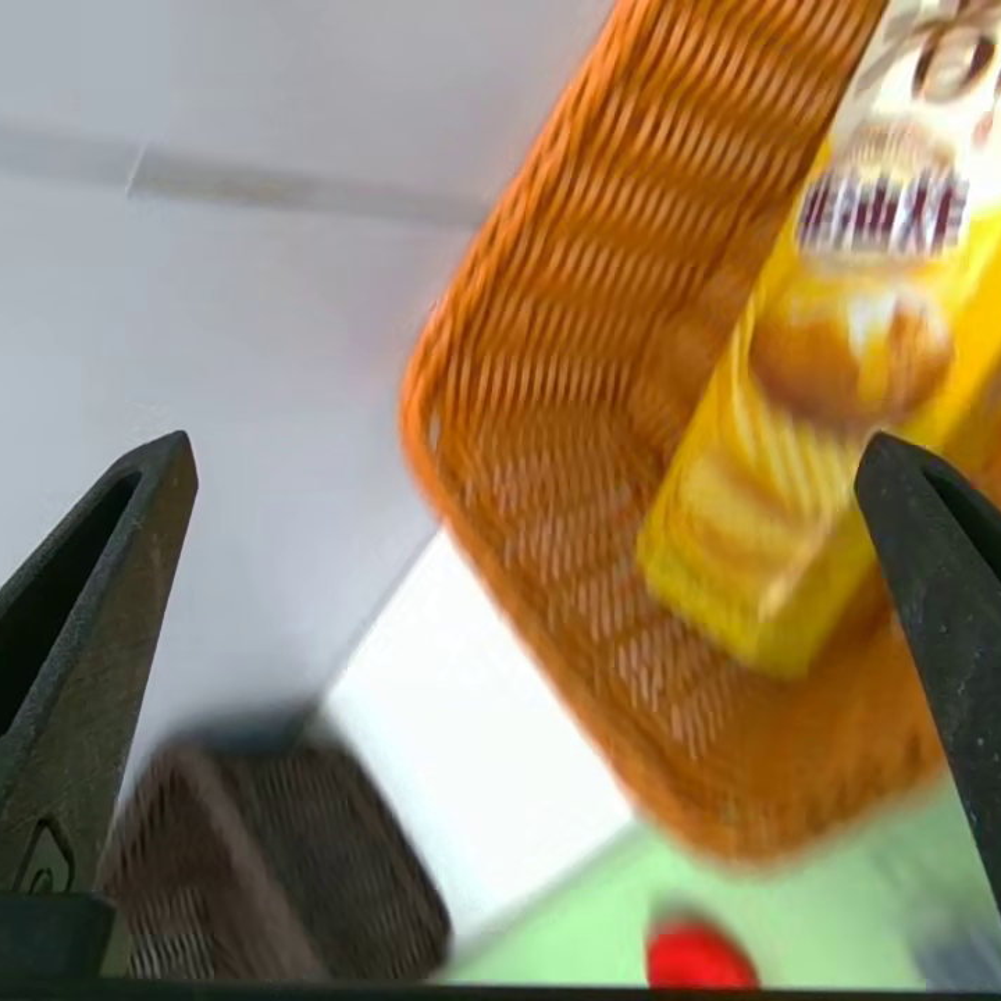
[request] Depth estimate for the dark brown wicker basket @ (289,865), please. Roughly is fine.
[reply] approx. 0.43 metres
